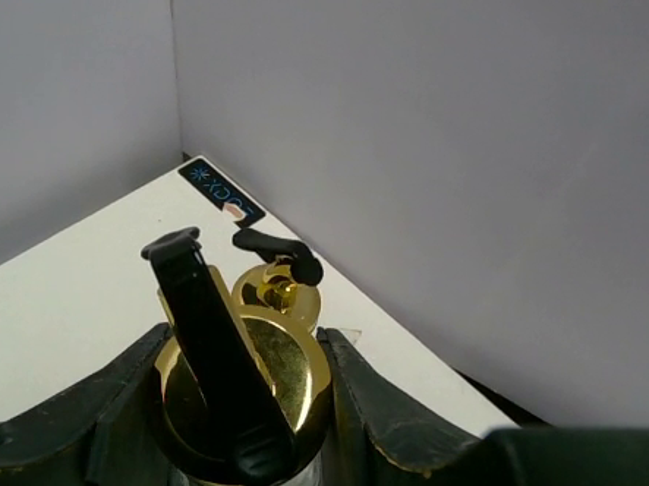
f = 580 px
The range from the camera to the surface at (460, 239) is 0.48 m.
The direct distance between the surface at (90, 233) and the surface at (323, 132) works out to 0.25 m.
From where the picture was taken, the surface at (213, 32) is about 0.53 m away.
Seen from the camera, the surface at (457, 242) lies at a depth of 0.48 m.
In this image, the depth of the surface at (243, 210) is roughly 0.60 m.
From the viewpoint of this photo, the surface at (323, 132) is 0.51 m away.
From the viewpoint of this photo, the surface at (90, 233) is 0.55 m away.
